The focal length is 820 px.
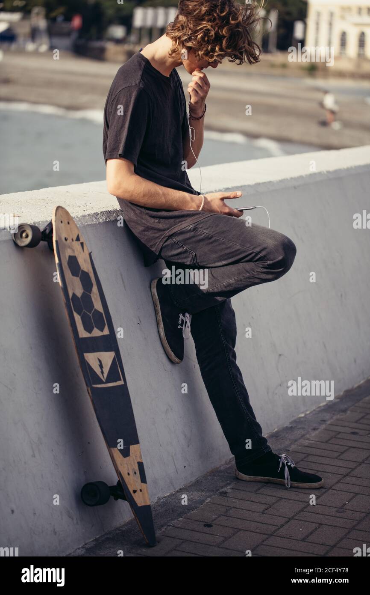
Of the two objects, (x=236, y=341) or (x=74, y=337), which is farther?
(x=236, y=341)

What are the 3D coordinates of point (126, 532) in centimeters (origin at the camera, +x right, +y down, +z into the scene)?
(-24, 96, 335)

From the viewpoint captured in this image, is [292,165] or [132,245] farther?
[292,165]

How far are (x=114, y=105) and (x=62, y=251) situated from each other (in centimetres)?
72

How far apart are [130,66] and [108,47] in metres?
64.6

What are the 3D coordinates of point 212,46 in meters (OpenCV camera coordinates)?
(0.11, -1.06, 3.48)

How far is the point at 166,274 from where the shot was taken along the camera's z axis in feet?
12.7

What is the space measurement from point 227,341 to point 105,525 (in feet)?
3.40

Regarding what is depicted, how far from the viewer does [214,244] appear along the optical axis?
3525mm

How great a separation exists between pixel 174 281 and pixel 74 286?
714 mm

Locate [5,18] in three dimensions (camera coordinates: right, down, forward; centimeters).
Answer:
(-1567, -2437, 7175)

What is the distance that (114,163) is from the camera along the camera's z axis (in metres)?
3.41

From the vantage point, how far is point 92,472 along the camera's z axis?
329 centimetres

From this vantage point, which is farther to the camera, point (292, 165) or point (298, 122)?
point (298, 122)

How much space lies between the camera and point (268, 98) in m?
45.5

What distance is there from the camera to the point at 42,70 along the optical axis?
178 feet

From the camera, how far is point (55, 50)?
634cm

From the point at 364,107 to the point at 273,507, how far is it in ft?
146

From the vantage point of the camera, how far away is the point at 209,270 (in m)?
3.65

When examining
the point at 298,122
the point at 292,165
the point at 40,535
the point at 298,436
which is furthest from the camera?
the point at 298,122

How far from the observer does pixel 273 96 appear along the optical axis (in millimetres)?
46906

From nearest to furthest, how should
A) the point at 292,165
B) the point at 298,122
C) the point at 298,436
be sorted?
the point at 298,436
the point at 292,165
the point at 298,122

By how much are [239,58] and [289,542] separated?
206 cm
